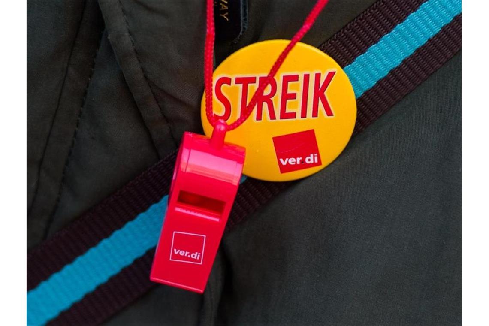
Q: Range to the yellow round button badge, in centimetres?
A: ~25.5 cm
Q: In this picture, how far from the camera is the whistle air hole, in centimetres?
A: ~24.3 cm
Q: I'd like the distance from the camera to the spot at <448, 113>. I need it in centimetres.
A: ~26.1 cm
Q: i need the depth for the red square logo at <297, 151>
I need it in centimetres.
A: ~26.0 cm
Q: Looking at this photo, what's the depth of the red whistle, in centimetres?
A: ~23.8 cm
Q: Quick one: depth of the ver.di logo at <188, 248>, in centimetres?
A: ~24.3 cm
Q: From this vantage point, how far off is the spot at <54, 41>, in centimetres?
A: ~25.7 cm
